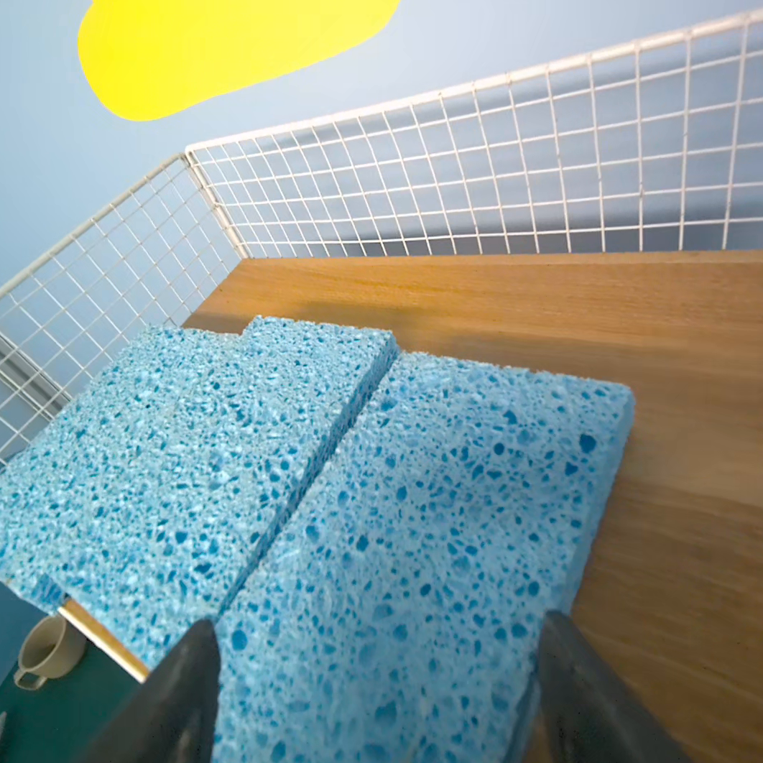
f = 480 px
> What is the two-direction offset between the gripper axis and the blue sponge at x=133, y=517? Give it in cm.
Move 7.8 centimetres to the left and 2.3 centimetres down.
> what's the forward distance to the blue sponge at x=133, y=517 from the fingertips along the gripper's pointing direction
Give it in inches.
About 2.4 inches, forward only.
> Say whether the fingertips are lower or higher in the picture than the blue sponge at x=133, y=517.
In the picture, the fingertips appear lower than the blue sponge at x=133, y=517.
